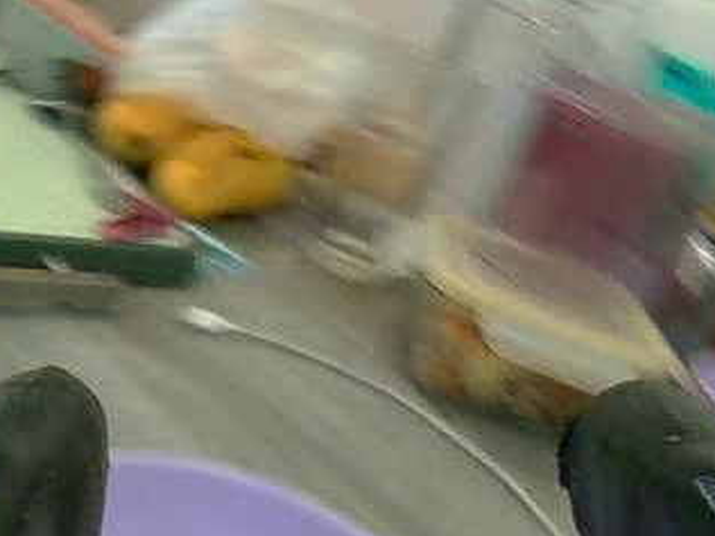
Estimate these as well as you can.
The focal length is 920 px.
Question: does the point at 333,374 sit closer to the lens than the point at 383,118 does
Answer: yes

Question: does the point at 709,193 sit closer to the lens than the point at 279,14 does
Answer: yes

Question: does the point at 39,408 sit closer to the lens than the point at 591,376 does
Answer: yes

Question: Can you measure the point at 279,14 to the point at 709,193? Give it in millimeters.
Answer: roughly 296 mm

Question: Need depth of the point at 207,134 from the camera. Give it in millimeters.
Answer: Its depth is about 608 mm.

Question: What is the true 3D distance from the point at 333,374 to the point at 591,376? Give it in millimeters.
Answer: The distance is about 131 mm.

